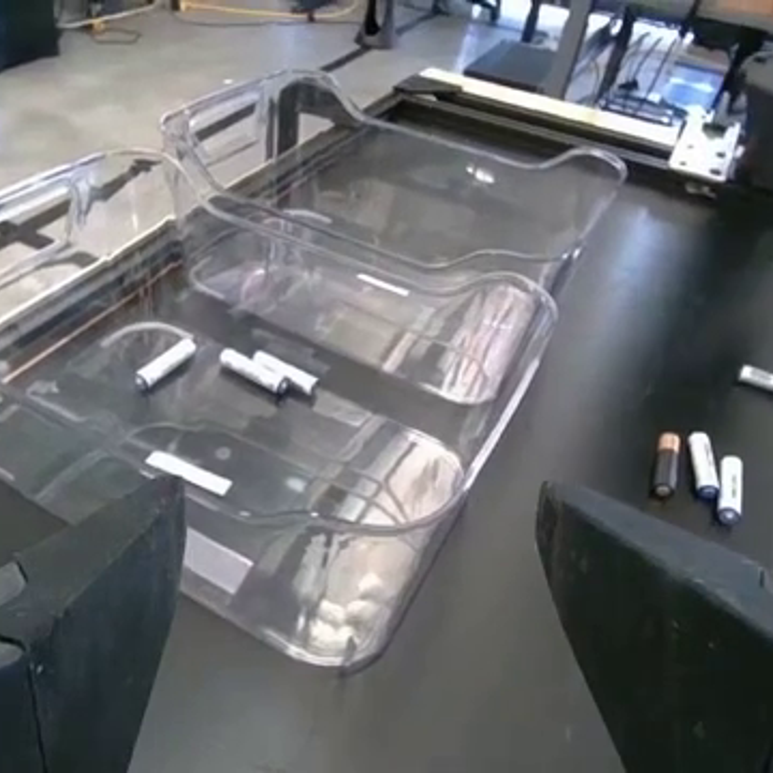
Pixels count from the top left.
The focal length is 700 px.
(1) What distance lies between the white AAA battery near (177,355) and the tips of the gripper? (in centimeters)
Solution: 31.1 centimeters
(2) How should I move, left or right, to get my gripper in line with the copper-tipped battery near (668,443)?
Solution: right
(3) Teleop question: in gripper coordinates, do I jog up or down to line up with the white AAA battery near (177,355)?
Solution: down
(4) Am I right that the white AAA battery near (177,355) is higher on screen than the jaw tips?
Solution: yes
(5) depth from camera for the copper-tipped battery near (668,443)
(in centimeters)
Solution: 38.2 centimeters
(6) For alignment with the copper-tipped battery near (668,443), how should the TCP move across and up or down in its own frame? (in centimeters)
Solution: right by 19.2 centimeters and down by 10.0 centimeters
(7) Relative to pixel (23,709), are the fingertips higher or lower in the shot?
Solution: higher
